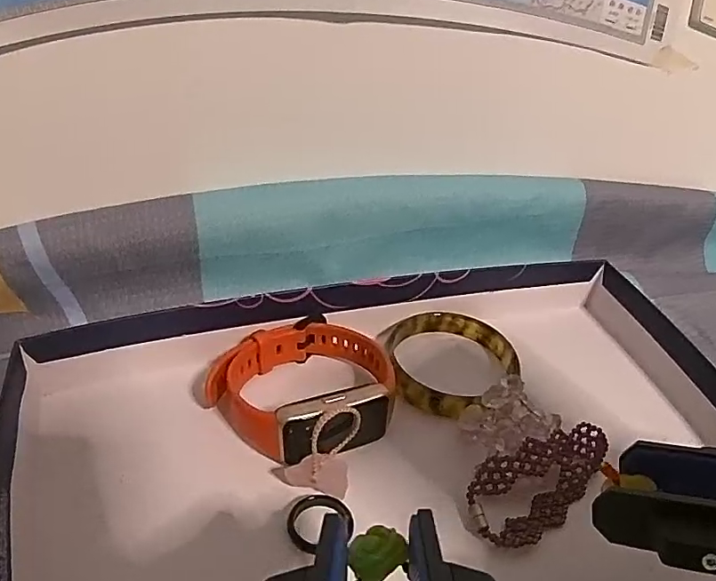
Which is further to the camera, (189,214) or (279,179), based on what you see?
(279,179)

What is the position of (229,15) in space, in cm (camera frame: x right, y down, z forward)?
(-6.3, -13.9, 24.2)

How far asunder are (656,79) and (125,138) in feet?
1.165

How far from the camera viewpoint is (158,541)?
16.0 cm

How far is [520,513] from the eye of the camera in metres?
0.180

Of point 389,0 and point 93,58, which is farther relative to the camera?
point 389,0

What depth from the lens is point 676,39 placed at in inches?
12.90

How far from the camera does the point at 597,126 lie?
0.350 m

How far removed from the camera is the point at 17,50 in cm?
20.9

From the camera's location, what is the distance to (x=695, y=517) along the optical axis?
0.111m

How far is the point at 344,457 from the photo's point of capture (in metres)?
0.197

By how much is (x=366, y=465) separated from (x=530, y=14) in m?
0.273

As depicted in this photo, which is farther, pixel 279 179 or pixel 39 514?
pixel 279 179

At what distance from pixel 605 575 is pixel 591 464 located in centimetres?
4.7

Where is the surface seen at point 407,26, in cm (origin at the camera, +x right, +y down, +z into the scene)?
(2.6, -14.7, 27.5)

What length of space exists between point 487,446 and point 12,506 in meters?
0.172

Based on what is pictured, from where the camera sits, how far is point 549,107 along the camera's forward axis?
331 millimetres
